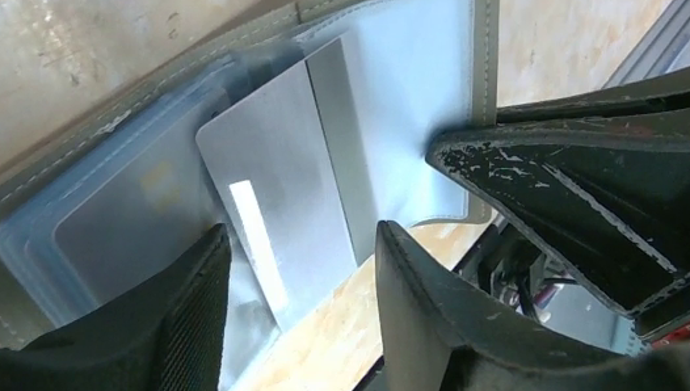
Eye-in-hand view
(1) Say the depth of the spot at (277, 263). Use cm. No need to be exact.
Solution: 17 cm or so.
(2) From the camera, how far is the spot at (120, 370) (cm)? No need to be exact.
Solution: Around 6 cm.
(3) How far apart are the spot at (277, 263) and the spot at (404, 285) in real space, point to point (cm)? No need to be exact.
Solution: Best guess: 7 cm.
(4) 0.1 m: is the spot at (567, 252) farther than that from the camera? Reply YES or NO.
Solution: YES.
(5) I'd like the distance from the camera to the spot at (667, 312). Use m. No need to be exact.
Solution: It's about 0.17 m away.
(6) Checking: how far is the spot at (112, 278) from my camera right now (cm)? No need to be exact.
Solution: Roughly 12 cm from the viewpoint.
